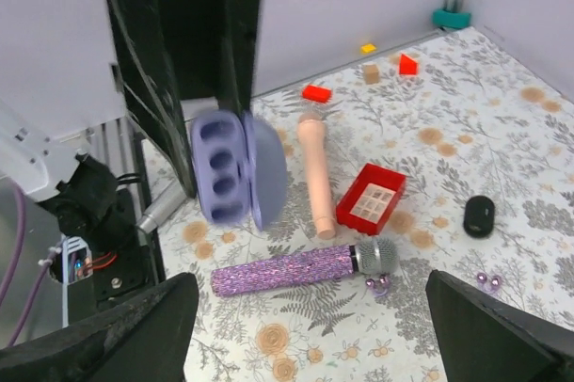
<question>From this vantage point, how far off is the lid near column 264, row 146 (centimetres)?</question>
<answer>About 20.4 centimeters</answer>
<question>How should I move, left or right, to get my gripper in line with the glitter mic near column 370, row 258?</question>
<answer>Right</answer>
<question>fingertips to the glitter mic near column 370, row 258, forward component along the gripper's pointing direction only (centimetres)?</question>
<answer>About 21.3 centimeters</answer>
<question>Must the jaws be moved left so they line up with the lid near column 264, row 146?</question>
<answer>Yes</answer>
